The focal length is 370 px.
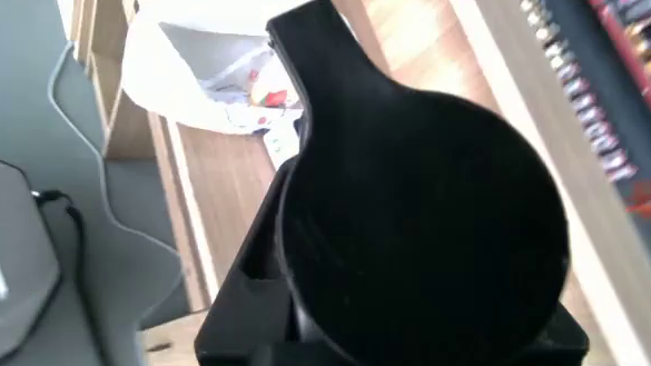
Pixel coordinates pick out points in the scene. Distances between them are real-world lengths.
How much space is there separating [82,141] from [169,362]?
0.734 meters

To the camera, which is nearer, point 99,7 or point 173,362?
point 173,362

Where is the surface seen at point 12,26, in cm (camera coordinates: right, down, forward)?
(-92.1, -46.3, 107.3)

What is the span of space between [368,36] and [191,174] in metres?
0.374

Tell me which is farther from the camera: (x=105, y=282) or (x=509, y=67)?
(x=105, y=282)

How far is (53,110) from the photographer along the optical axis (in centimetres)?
104.6

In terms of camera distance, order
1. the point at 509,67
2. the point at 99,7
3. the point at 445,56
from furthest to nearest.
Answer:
the point at 99,7 > the point at 445,56 > the point at 509,67

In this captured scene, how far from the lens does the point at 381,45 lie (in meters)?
0.614

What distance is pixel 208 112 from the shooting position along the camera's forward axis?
449 mm

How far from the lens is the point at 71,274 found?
36.26 inches

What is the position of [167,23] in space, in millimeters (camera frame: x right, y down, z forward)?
(-216, -218, 496)

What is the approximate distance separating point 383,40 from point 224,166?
34.0 cm

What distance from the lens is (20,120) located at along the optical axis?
39.08 inches

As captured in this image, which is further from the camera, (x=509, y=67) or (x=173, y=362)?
(x=173, y=362)

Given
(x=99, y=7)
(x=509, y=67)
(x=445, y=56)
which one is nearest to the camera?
(x=509, y=67)

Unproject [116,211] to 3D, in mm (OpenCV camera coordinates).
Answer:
(-596, 82, 1034)

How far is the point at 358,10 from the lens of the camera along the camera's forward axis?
628 millimetres

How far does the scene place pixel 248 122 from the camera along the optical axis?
1.594ft

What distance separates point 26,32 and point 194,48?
0.938 meters

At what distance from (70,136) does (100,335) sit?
0.563m

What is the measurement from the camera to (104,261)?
3.194 ft

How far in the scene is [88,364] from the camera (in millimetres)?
864

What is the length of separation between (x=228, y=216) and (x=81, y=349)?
0.704 m
